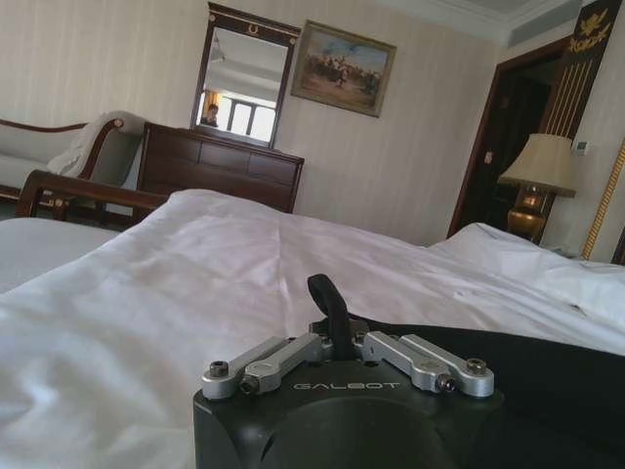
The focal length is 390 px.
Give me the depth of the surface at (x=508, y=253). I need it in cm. 121.7 cm
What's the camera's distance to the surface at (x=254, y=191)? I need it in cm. 289.1 cm
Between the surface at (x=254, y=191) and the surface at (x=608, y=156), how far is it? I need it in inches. 88.1 in
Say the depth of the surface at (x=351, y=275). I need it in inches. 29.4 in
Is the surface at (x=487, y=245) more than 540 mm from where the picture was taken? yep
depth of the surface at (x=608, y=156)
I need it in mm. 2155 mm
